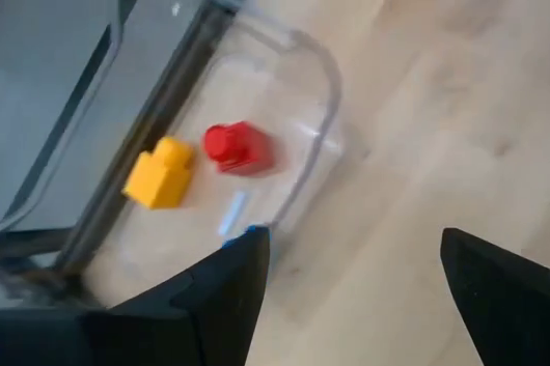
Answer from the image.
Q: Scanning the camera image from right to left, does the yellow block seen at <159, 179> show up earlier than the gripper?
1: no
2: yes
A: 1
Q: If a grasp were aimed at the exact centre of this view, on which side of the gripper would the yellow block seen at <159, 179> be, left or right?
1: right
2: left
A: 2
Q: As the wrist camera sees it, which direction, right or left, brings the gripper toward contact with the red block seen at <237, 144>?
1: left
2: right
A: 1
